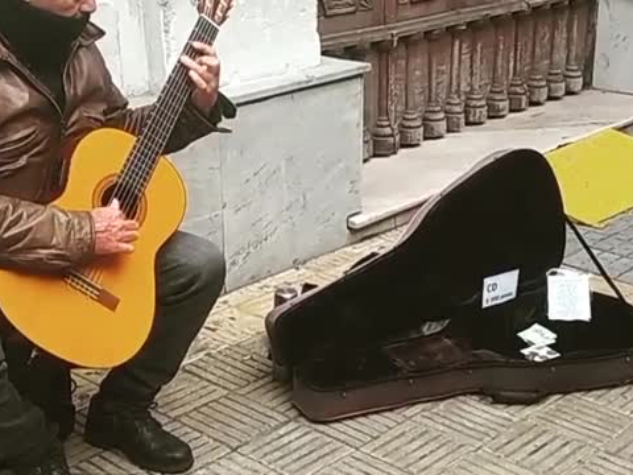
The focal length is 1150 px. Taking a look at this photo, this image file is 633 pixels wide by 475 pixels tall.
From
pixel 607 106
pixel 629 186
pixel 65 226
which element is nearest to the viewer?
pixel 65 226

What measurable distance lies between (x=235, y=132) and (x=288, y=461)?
123 centimetres

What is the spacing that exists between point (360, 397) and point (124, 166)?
2.95 feet

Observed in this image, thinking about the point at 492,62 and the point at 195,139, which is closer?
the point at 195,139

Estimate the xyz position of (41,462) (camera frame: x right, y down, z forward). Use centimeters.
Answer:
(-61, 50, 253)

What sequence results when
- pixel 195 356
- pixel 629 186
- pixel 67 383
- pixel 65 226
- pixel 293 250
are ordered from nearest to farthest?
pixel 65 226 < pixel 67 383 < pixel 195 356 < pixel 293 250 < pixel 629 186

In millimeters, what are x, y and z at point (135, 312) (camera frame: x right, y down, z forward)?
(-389, 160, 2458)

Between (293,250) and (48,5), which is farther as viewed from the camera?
(293,250)

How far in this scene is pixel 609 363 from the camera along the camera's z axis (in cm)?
310

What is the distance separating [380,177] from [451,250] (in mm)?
1603

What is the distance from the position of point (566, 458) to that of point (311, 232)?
4.80 feet

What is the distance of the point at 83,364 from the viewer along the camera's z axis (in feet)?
7.81

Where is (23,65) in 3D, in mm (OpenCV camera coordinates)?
(-620, -364, 2416)

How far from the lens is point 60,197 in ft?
7.86

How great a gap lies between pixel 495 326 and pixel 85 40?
137 centimetres

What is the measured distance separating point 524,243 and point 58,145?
1.36 meters

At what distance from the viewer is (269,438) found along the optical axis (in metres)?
2.89

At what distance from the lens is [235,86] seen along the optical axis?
367cm

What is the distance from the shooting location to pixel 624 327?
128 inches

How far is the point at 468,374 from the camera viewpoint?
304 centimetres

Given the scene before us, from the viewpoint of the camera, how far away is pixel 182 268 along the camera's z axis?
2611 millimetres

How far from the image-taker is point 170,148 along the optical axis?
2655mm
